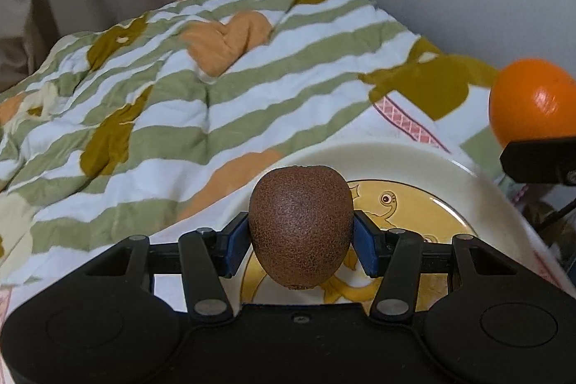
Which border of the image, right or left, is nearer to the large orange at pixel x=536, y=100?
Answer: right
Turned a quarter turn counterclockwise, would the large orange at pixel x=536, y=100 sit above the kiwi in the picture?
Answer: yes
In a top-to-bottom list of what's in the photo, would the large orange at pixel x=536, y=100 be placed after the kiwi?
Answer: no
